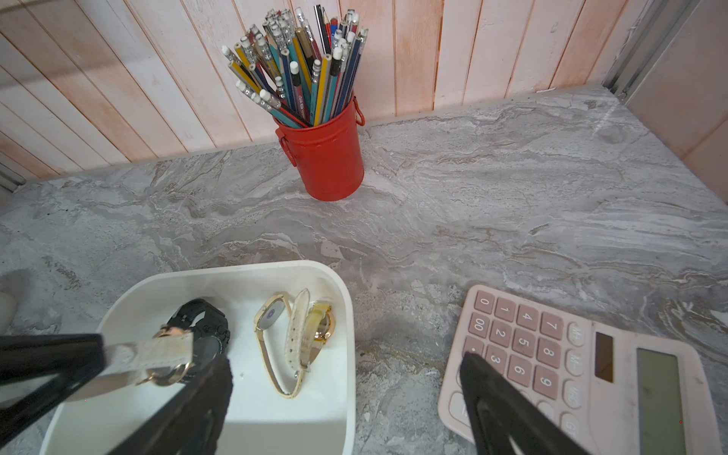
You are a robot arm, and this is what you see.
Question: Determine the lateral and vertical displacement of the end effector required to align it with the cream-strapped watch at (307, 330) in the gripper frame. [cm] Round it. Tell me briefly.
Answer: Go 4 cm left and 8 cm down.

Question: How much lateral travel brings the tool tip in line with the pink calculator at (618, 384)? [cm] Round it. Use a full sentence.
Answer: Taken left-right from the claw, the pink calculator at (618, 384) is located 19 cm right.

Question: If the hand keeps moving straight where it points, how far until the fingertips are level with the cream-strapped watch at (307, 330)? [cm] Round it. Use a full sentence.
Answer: The approach-axis offset between the TCP and the cream-strapped watch at (307, 330) is 9 cm.

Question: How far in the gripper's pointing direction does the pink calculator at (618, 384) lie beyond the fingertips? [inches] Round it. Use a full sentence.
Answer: The gripper's remaining advance to be level with the pink calculator at (618, 384) is 2 in.

